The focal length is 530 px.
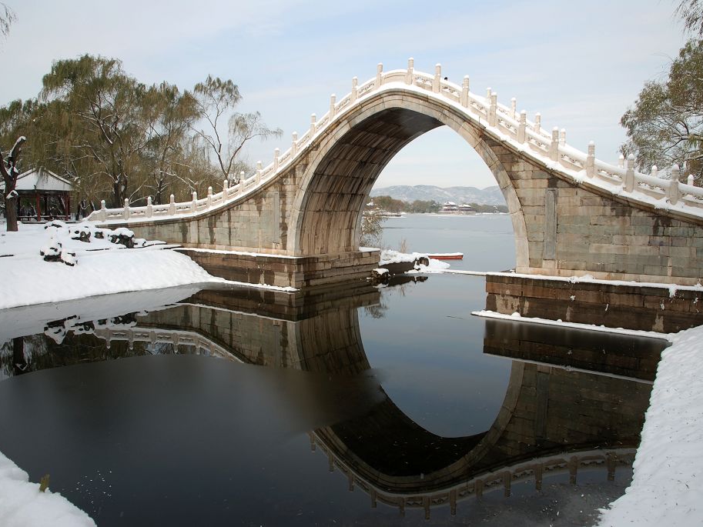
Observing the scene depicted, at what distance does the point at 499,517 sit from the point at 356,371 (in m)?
6.04

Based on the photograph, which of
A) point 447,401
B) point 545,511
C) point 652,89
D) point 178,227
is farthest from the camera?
point 178,227

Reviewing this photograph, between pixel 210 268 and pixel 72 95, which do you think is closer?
pixel 210 268

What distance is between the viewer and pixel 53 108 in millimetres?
32137

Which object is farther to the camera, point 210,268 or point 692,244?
point 210,268

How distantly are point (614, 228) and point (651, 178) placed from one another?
1.60 metres

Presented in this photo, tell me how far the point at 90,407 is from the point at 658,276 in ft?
46.2

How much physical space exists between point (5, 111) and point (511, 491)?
143 feet

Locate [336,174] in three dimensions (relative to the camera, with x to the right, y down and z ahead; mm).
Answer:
(-677, -4131, 24500)

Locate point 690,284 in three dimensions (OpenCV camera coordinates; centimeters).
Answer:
(888, 54, 1389)

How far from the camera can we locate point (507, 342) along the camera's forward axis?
14.1 metres

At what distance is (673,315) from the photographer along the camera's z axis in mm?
13815

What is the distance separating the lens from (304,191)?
2347 centimetres

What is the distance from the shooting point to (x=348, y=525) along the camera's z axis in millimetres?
5973

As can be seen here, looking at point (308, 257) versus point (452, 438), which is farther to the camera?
point (308, 257)

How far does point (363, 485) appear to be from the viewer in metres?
6.94

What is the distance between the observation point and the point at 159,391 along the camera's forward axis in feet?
34.3

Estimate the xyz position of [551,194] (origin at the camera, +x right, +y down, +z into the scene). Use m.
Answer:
(6.03, -2.09, 15.96)

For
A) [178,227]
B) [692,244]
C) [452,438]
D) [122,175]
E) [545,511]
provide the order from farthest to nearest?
1. [122,175]
2. [178,227]
3. [692,244]
4. [452,438]
5. [545,511]

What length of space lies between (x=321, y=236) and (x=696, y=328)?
16.3 meters

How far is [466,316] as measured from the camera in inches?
688

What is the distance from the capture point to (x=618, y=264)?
1497cm

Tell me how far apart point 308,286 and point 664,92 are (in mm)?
17182
